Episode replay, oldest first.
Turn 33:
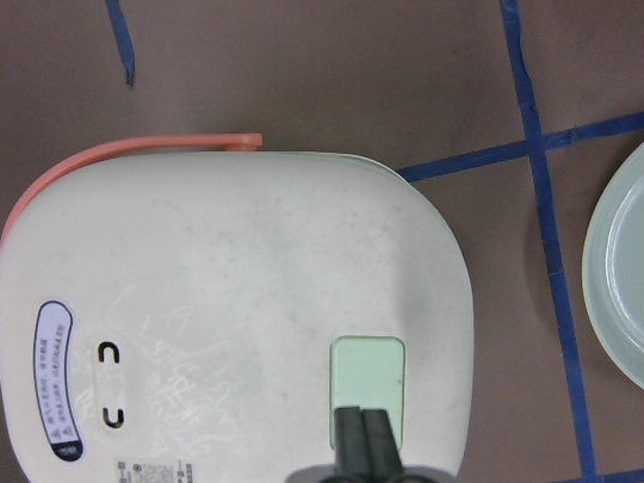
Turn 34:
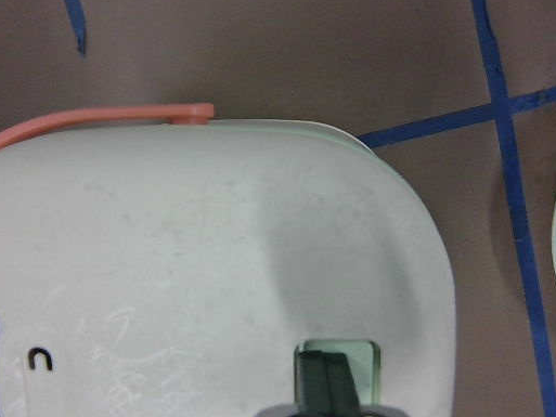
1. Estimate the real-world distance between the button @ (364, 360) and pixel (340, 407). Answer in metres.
0.027 meters.
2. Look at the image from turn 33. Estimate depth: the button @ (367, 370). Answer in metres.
0.192 meters.
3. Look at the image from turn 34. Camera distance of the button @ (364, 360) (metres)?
0.151 meters.
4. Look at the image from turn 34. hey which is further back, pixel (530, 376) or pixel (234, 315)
Pixel (530, 376).
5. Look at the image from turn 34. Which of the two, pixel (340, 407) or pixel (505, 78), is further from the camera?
Pixel (505, 78).
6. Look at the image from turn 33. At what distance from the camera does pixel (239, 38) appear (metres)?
0.356 meters.
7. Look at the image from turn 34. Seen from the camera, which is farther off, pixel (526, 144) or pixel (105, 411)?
Pixel (526, 144).
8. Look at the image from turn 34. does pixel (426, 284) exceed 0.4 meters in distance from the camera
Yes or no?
No.
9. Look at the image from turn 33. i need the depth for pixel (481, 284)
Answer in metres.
0.369 meters.
